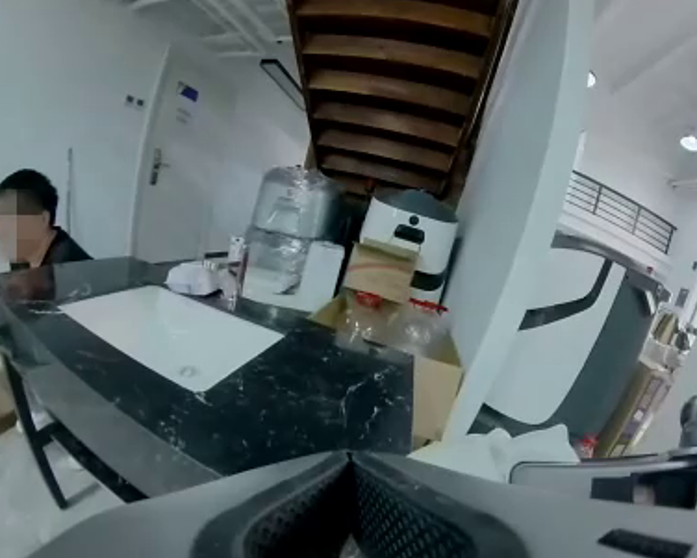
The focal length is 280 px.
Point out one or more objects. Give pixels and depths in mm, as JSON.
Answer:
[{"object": "black marble counter", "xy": [290, 392], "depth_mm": 399}]

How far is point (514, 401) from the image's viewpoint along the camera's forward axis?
104.3 cm

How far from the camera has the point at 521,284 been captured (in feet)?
2.589

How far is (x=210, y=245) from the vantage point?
333.2 cm

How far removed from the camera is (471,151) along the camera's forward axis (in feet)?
8.237

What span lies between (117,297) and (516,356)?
1.390 metres

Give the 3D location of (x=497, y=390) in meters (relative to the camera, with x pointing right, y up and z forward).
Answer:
(0.658, -0.472, 1.077)

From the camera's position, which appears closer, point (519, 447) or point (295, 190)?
point (519, 447)

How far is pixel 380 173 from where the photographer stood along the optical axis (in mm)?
2632

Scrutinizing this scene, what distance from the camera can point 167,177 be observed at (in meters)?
2.438

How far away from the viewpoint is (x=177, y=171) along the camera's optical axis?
252.3 cm

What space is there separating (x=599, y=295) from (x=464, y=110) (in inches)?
59.79

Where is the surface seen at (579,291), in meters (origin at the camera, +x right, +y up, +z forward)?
(0.945, -0.026, 0.966)

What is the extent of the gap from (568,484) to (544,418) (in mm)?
1241

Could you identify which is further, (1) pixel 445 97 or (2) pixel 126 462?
(1) pixel 445 97

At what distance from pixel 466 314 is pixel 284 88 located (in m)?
3.469

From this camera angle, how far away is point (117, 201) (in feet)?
6.456

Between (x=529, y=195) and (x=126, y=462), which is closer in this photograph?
(x=126, y=462)
